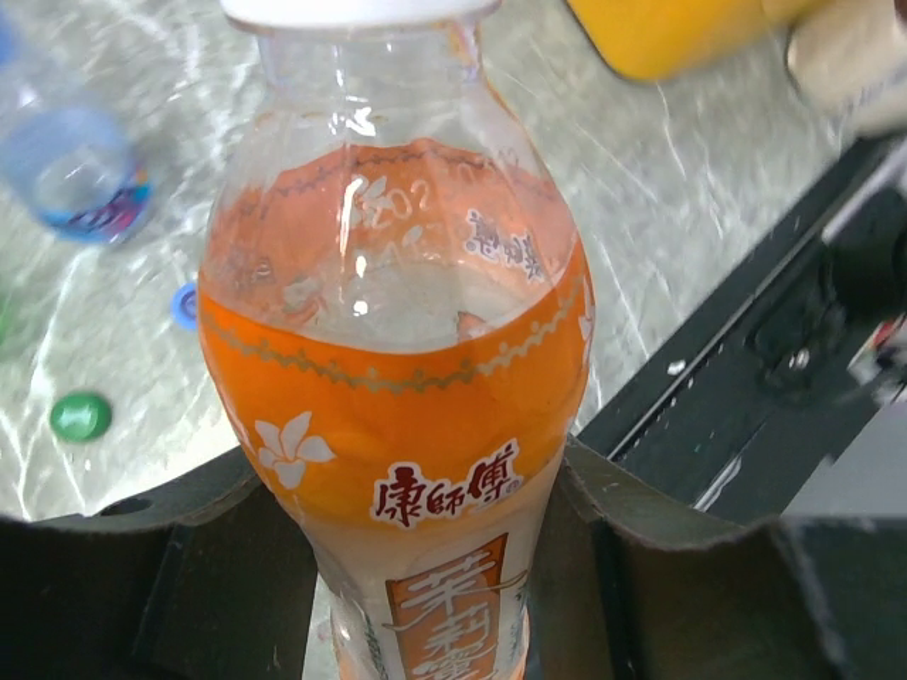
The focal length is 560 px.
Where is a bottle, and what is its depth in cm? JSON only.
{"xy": [398, 308], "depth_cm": 6.2}
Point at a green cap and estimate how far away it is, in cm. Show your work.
Location: (80, 417)
Edge pixels: (80, 391), (80, 441)
Span in the image = 441 - 391 = 50 px
Real span ≈ 3.0 cm
Depth = focal length · real span / span in the image = 560 · 3.0 / 50 = 33.6 cm
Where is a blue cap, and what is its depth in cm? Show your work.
Location: (184, 303)
Edge pixels: (183, 286), (183, 326)
Span in the image = 326 - 286 = 40 px
Real span ≈ 2.5 cm
Depth = focal length · real span / span in the image = 560 · 2.5 / 40 = 35.0 cm
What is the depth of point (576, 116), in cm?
42.6
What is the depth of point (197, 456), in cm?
34.6
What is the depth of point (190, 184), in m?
0.371
